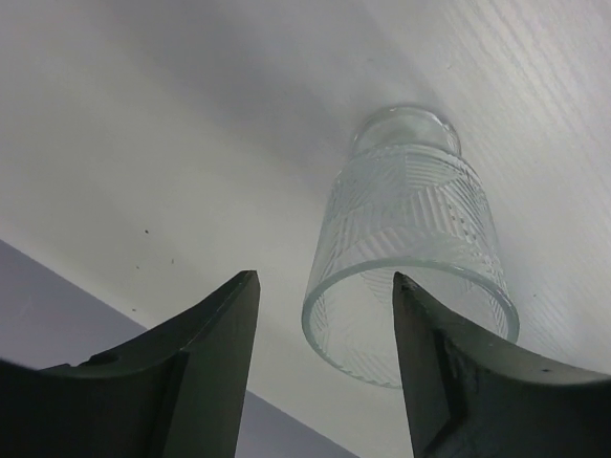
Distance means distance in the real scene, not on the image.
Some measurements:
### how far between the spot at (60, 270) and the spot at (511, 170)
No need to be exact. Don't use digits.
thirty-four centimetres

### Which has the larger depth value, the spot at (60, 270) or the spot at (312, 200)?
the spot at (60, 270)

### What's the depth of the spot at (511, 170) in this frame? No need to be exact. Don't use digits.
twenty-one centimetres

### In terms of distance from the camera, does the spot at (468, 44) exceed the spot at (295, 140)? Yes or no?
no

